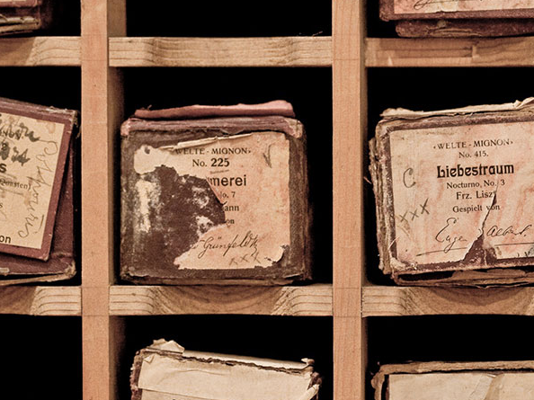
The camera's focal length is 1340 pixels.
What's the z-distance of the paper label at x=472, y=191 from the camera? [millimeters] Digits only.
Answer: 618
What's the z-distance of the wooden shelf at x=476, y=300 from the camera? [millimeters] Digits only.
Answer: 626
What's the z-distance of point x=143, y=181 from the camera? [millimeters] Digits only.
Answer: 626
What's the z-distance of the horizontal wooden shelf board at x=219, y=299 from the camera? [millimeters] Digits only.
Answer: 631
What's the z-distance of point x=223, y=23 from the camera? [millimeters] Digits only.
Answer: 763
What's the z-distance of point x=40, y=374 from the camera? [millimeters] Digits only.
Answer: 755
